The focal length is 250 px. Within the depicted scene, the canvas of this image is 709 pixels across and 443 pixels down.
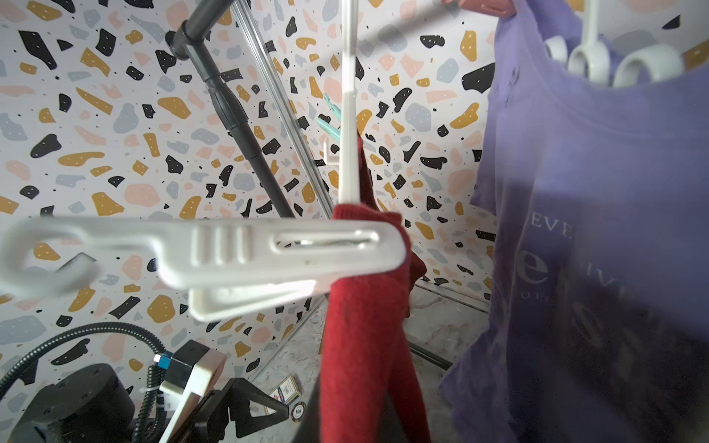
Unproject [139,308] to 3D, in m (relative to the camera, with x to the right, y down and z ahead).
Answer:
(-0.499, 0.195, 0.587)

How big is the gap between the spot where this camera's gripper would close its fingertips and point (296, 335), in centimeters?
77.5

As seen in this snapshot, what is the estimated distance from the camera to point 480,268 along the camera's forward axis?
624 mm

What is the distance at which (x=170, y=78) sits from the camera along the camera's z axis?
57.5cm

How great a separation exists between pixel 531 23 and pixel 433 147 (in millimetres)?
367

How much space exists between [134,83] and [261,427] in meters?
0.719

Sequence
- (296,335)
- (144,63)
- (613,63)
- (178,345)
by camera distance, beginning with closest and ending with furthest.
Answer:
(613,63)
(144,63)
(178,345)
(296,335)

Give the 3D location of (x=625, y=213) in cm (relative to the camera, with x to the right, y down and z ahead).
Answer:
(13.7, -0.3, 12.3)

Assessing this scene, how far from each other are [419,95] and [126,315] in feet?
2.586

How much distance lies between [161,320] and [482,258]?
2.650 ft

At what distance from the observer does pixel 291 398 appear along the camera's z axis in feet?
2.046

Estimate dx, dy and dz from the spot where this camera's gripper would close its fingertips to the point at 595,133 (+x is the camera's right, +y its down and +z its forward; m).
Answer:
(0.117, -0.089, 0.023)

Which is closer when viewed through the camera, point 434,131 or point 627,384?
point 627,384

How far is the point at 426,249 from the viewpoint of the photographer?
71.9cm

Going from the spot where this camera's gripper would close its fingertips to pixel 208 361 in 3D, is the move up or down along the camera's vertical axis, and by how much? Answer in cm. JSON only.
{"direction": "down", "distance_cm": 8.8}

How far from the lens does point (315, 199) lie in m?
0.881

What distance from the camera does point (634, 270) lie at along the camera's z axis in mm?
122

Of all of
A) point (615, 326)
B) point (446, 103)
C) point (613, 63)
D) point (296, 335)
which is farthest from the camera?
point (296, 335)

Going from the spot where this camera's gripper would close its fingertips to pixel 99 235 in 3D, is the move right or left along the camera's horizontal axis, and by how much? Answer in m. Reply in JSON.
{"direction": "left", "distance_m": 0.053}

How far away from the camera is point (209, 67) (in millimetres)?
311

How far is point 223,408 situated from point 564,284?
0.370 meters

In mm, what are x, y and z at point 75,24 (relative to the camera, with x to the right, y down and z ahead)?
(-524, -348, 474)

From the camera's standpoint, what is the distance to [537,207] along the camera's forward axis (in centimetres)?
17.8

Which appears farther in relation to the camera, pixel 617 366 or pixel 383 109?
pixel 383 109

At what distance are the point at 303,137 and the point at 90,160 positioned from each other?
1.618ft

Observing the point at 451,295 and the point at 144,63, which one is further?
the point at 451,295

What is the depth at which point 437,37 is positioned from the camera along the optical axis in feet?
1.348
